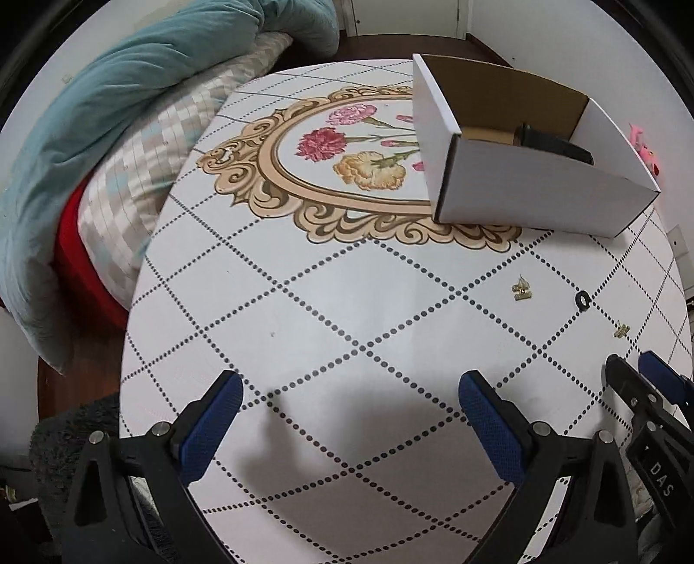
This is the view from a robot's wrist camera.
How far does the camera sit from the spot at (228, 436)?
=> 0.132 m, roughly.
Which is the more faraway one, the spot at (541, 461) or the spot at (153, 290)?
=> I think the spot at (153, 290).
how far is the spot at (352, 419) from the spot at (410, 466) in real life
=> Around 0.041 m.
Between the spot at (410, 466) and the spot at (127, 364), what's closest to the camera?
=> The closer one is the spot at (410, 466).
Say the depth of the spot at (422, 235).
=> 0.160 m from the camera.
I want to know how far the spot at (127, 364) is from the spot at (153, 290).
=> Roughly 0.067 m in a straight line.
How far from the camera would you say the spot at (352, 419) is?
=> 0.129 m from the camera.
